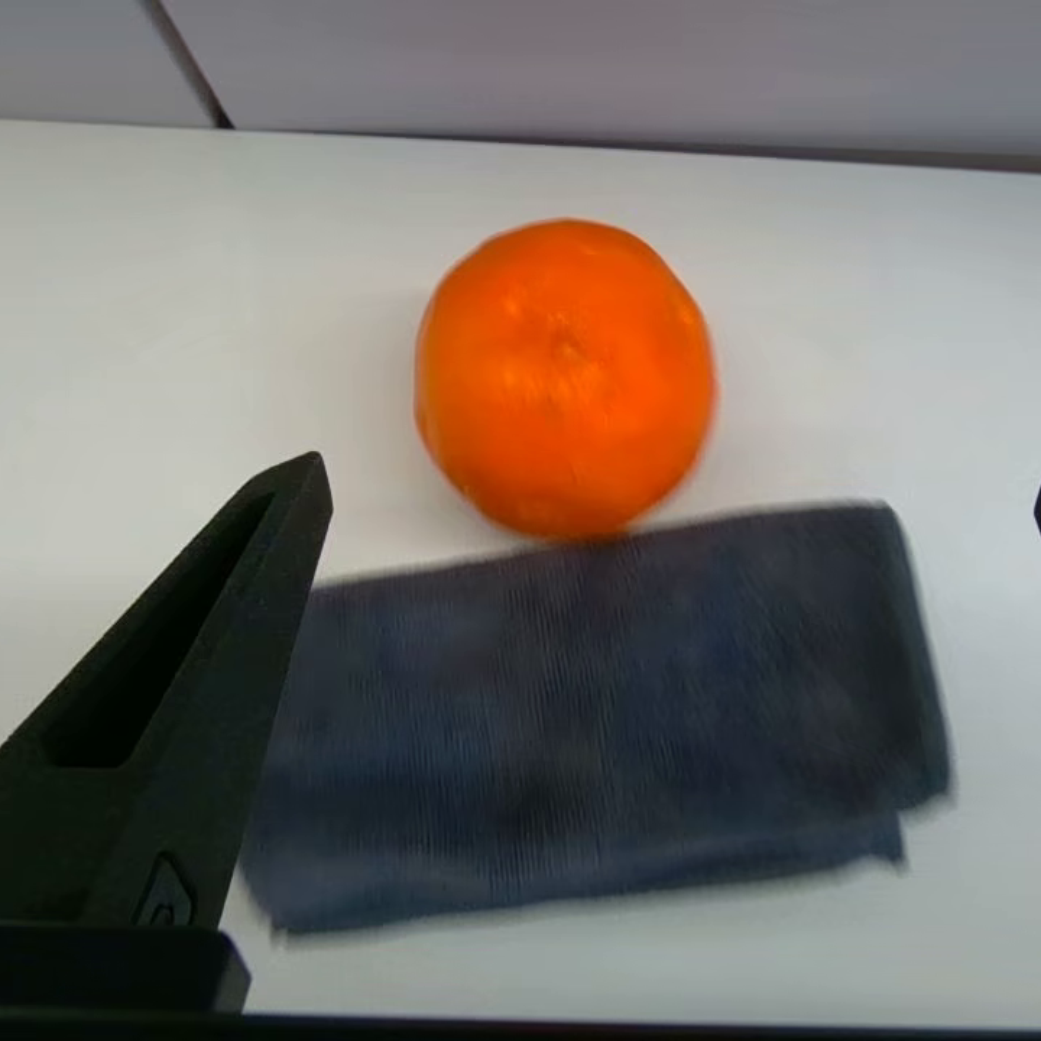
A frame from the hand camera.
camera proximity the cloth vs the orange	the orange
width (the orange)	73mm
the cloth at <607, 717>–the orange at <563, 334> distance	100mm
